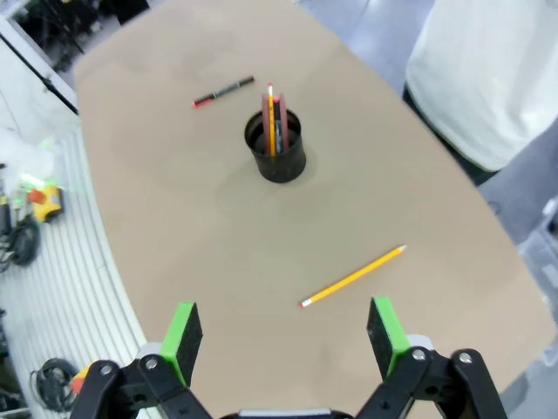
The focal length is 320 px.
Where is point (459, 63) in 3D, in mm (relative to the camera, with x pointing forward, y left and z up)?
(477, -334, 286)

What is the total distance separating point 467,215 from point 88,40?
311.9 centimetres

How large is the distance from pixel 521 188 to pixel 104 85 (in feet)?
5.95

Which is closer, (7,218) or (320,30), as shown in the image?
(320,30)

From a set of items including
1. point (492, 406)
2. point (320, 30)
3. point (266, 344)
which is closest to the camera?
point (492, 406)

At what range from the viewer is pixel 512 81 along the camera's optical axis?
1.321ft

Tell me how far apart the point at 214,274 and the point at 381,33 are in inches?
77.63

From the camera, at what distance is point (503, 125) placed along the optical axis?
0.48 m

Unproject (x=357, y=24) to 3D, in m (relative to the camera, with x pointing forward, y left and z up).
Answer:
(1.815, -0.525, 1.284)

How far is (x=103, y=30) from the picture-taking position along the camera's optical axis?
2.19m

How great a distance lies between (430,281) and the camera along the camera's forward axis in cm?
43.4

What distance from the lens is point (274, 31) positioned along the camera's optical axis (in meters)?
0.63

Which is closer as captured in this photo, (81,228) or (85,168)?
(81,228)

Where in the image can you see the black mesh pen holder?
(276, 144)

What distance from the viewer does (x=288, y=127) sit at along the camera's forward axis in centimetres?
47.2

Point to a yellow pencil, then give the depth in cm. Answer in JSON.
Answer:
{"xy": [353, 276], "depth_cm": 44.9}

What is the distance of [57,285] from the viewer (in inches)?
26.65

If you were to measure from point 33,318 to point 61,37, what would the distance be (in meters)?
3.08

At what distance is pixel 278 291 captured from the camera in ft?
1.53
